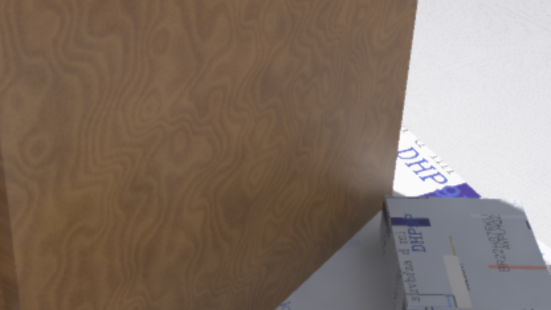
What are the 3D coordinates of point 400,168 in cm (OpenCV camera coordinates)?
(7.8, 0.8, 59.7)

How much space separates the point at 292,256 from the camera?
1.579 feet

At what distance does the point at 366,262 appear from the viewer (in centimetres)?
52.1

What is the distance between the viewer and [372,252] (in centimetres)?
52.9

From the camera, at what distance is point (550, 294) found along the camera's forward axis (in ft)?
1.53

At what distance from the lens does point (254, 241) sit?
0.44 m

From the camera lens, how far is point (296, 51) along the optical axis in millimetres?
409

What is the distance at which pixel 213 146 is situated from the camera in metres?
0.38

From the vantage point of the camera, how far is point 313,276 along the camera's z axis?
1.674 ft

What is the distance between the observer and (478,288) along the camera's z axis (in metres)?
0.47
